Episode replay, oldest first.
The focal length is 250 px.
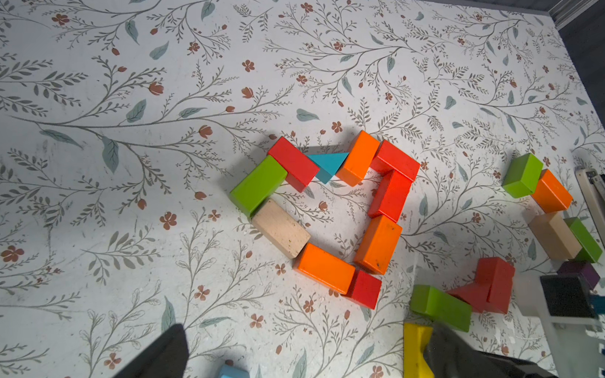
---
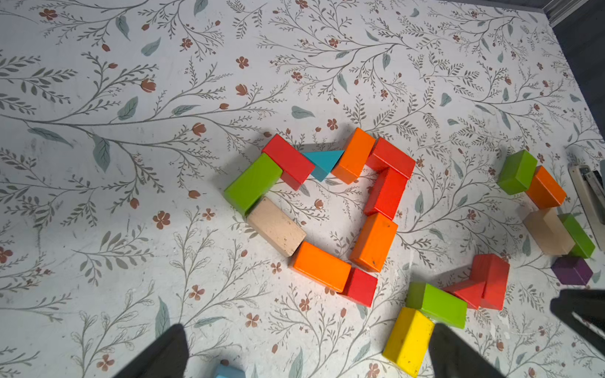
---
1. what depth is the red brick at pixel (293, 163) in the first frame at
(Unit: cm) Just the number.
28.6
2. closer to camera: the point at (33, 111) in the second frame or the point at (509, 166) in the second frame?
point at (33, 111) in the second frame
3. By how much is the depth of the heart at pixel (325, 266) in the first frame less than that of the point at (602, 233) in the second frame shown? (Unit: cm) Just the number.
15.6
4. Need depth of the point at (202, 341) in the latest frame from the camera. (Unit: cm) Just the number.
24.1
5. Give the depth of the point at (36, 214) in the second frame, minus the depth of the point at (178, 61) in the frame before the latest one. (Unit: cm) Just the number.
-8.2
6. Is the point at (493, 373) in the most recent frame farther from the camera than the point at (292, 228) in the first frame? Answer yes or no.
No.
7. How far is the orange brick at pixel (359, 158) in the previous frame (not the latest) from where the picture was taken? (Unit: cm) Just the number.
30.9
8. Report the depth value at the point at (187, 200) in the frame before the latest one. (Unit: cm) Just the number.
27.4
